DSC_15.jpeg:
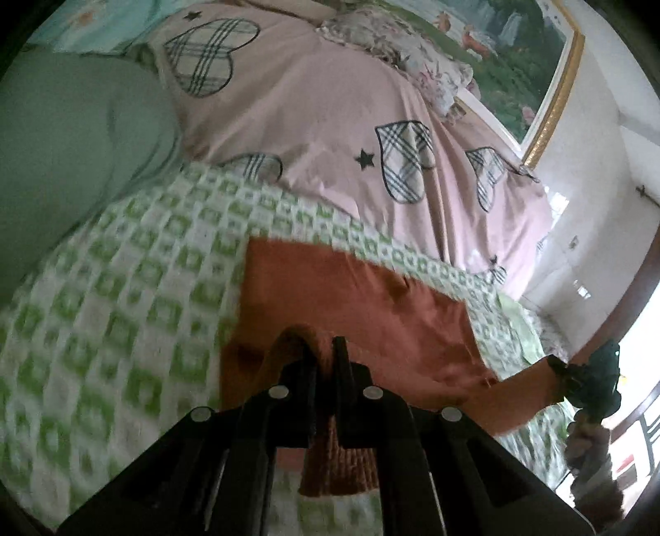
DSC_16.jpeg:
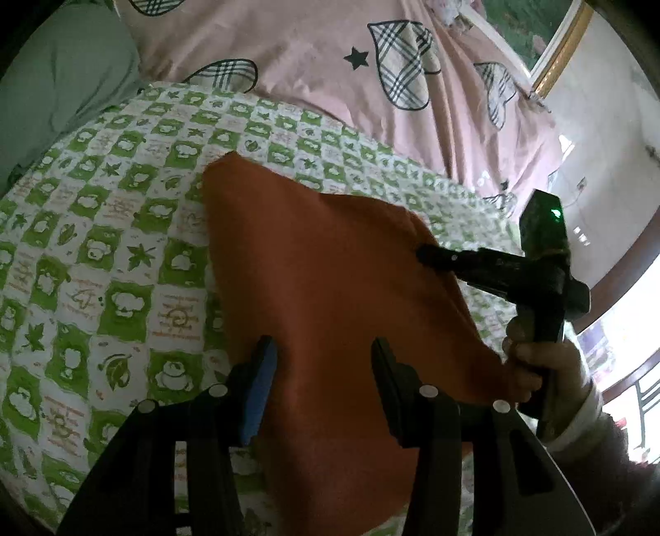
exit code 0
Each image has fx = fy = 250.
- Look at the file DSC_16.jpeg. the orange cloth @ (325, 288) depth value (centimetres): 19.0
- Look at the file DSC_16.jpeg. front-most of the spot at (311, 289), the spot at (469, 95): spot at (311, 289)
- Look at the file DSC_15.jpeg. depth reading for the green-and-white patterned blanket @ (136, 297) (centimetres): 22.4
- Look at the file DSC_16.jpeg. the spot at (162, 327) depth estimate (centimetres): 14.5
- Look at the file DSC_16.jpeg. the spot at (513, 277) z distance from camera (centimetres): 16.0
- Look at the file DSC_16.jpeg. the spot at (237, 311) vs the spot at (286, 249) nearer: spot at (237, 311)
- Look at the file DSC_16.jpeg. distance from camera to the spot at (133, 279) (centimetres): 15.0
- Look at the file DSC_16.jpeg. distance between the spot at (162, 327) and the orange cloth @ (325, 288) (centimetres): 12.2
